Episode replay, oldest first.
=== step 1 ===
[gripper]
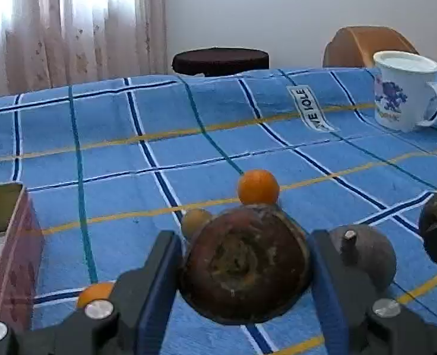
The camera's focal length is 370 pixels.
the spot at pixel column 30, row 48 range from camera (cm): 124.5
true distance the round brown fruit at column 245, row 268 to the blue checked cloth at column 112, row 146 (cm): 34.3
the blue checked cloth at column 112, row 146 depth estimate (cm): 41.4
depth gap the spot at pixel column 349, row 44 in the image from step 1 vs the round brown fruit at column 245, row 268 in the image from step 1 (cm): 137.0
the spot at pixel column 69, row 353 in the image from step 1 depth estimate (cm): 6.6
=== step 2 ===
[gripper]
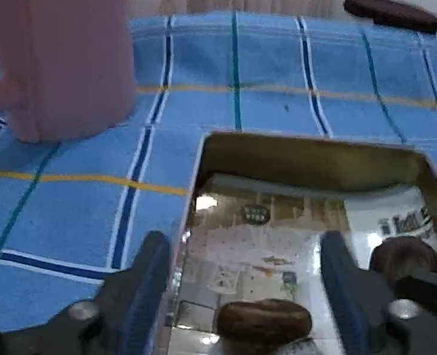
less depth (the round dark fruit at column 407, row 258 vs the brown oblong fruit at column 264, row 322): brown oblong fruit
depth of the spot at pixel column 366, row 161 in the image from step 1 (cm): 36.9
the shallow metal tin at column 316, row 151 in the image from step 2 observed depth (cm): 22.8
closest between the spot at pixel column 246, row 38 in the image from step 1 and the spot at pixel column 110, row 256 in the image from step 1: spot at pixel column 110, row 256 in the image from step 1
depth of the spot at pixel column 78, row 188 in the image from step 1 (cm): 33.4
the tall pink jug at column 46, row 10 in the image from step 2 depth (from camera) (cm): 23.1
